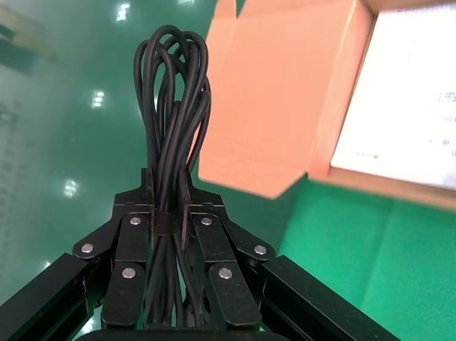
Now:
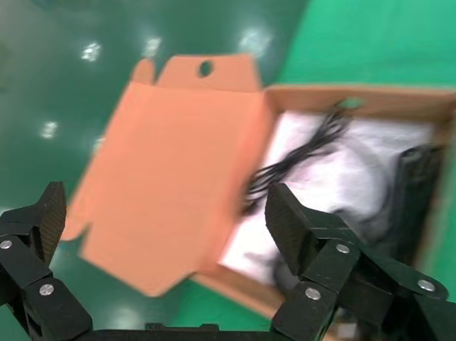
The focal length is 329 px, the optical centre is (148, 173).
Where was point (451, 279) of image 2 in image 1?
out of view
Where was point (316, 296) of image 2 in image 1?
on the gripper
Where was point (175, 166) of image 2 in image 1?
[280, 86]
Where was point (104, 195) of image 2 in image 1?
[215, 128]
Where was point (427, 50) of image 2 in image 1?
out of view
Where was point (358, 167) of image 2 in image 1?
out of view
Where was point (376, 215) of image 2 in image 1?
out of view
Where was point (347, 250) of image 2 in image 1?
on the gripper
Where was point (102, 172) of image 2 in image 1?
hidden
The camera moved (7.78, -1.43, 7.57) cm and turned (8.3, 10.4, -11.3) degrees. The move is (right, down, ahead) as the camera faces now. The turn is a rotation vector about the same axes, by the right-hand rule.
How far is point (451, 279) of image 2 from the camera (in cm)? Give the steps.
In image 1: out of view, so can't triangulate
Depth by eye ≈ 26.2 cm
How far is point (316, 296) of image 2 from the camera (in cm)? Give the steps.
In image 1: it moves with the camera, so can't triangulate
Depth by eye ≈ 8.6 cm
